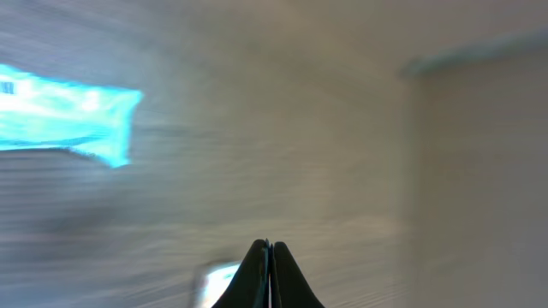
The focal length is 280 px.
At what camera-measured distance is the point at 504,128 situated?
591 millimetres

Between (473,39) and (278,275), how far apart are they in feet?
2.128

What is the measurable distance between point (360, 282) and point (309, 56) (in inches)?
18.26

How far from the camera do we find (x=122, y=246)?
11.89 inches

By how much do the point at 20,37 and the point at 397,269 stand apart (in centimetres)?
78.4

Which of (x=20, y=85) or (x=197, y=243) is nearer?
(x=20, y=85)

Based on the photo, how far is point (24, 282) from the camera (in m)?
0.252

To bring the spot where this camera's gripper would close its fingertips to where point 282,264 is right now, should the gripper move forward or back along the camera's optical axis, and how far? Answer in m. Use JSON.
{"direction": "back", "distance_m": 0.020}

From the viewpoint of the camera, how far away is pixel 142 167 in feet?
1.035

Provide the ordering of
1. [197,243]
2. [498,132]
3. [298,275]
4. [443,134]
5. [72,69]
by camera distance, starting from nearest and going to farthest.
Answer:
[298,275]
[72,69]
[197,243]
[498,132]
[443,134]

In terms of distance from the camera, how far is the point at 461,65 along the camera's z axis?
627 mm

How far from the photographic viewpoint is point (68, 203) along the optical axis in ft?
0.893

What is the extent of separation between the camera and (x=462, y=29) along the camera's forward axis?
1.650 feet

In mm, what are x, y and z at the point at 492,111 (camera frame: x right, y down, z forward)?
(486, -91, 605)

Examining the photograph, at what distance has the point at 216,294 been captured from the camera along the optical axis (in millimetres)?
370

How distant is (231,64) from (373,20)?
11.30 inches

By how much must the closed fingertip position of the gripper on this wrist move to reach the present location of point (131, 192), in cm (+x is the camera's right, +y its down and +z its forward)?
(-15.6, 0.9, 21.3)

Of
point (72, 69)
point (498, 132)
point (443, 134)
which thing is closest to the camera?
point (72, 69)

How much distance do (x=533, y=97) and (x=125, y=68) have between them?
0.734 meters

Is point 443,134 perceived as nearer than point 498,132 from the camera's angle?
No

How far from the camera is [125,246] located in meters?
0.303

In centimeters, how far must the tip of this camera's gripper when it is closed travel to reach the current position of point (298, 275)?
2.8

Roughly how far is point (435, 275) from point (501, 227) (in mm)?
190

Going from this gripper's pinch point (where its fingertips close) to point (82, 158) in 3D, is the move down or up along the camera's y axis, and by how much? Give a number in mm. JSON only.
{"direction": "up", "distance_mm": 29}

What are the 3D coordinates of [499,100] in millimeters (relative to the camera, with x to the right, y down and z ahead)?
(493, -113, 594)

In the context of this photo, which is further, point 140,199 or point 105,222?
point 140,199

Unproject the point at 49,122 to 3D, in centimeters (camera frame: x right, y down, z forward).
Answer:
(-21.3, -2.9, 26.4)
